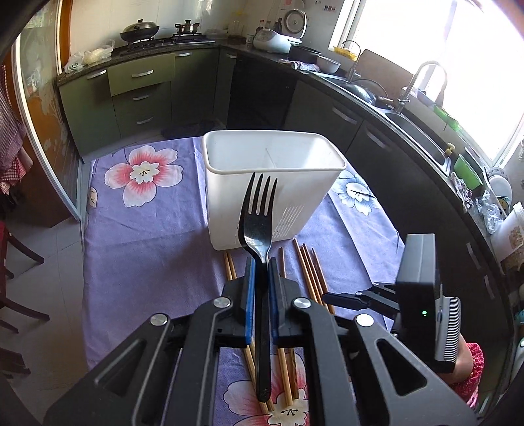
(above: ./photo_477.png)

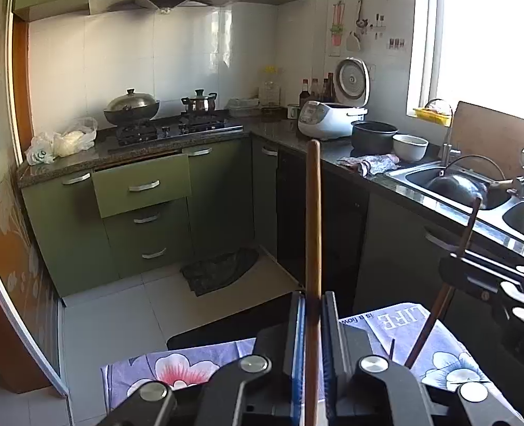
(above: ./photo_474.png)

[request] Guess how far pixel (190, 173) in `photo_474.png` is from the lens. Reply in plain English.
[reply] The estimated depth of pixel (190, 173) in `photo_474.png` from the camera is 162.3 cm.
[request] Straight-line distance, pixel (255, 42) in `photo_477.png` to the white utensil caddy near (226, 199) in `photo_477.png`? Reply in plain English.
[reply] The distance of pixel (255, 42) in `photo_477.png` from the white utensil caddy near (226, 199) in `photo_477.png` is about 146.8 cm.
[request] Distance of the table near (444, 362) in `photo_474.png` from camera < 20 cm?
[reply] Nope.
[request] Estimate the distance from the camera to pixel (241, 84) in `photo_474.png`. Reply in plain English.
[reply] The camera sees pixel (241, 84) in `photo_474.png` at a depth of 215.3 cm.
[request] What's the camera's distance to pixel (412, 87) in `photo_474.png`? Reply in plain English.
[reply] Relative to the camera, pixel (412, 87) in `photo_474.png` sits at a depth of 137.2 cm.
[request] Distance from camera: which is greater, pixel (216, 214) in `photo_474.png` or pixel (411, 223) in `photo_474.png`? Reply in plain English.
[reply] Out of pixel (216, 214) in `photo_474.png` and pixel (411, 223) in `photo_474.png`, the one further from the camera is pixel (216, 214) in `photo_474.png`.
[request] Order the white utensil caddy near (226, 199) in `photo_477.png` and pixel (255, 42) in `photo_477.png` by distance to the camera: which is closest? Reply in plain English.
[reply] Of the white utensil caddy near (226, 199) in `photo_477.png` and pixel (255, 42) in `photo_477.png`, nearest the camera position is the white utensil caddy near (226, 199) in `photo_477.png`.
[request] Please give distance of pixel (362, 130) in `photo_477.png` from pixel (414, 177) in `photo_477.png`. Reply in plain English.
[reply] Pixel (362, 130) in `photo_477.png` and pixel (414, 177) in `photo_477.png` are 27.6 cm apart.
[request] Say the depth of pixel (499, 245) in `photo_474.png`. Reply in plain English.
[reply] By my estimate, pixel (499, 245) in `photo_474.png` is 62.9 cm from the camera.
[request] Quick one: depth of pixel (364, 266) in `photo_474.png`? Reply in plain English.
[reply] Pixel (364, 266) in `photo_474.png` has a depth from the camera of 114.7 cm.
